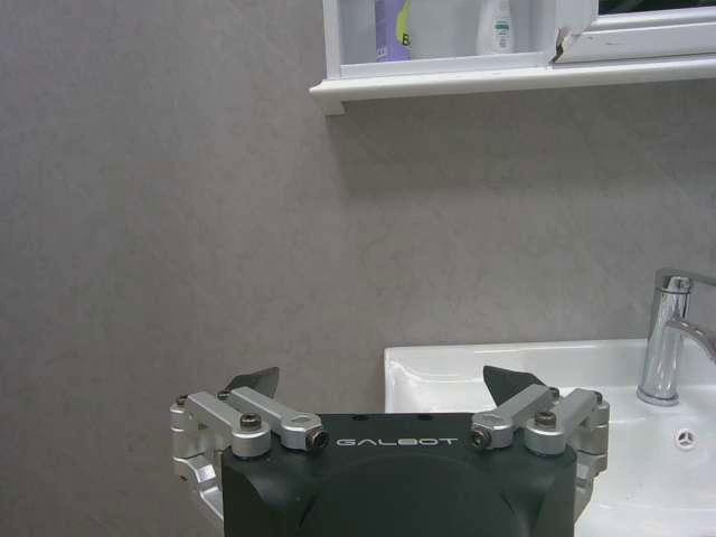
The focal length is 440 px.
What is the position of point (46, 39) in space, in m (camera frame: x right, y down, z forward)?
(-0.477, -0.356, 0.666)

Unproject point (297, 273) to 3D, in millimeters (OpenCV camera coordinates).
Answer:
(-100, 0, 704)

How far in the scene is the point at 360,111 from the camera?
25.72 inches

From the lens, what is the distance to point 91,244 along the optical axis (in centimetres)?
71.8

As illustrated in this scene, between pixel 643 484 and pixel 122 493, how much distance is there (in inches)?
33.48

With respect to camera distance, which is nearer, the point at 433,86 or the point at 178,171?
the point at 433,86

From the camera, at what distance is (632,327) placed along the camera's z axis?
2.255 ft

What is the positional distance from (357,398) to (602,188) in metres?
0.50

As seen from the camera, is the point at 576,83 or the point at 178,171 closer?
the point at 576,83

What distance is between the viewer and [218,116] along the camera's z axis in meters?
0.67

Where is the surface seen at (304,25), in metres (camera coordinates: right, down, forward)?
(-0.080, -0.362, 0.638)

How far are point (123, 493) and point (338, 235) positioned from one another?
621 millimetres

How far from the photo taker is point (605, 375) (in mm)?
674

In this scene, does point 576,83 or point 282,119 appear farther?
point 282,119

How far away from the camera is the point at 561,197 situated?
0.66 meters

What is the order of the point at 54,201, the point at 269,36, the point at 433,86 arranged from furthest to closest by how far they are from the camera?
the point at 54,201 > the point at 269,36 > the point at 433,86

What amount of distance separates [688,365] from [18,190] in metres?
1.09

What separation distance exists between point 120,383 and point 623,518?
79.1 centimetres

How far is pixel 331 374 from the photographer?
2.398 feet

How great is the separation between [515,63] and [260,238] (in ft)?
1.42

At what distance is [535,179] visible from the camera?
0.66 m

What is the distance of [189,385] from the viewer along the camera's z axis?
75.2 centimetres

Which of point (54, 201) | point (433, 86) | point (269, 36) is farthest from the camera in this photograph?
point (54, 201)
